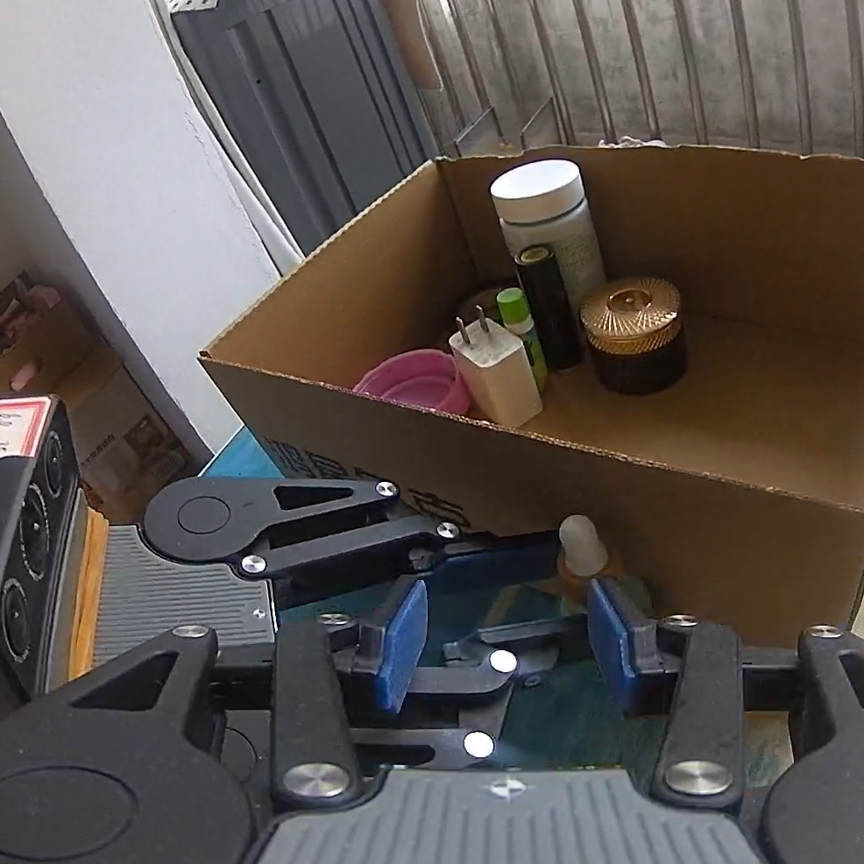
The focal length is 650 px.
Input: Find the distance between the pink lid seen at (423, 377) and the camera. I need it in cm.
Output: around 39.5 cm
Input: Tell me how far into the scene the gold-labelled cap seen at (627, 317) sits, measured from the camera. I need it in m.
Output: around 0.339 m
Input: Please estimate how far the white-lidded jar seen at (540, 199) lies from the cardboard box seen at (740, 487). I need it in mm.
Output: around 227 mm
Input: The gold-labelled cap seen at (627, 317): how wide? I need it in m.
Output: around 0.054 m
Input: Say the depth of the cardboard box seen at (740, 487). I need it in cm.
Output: around 16.2 cm
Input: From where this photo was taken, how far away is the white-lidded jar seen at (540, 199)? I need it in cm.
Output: around 33.3 cm
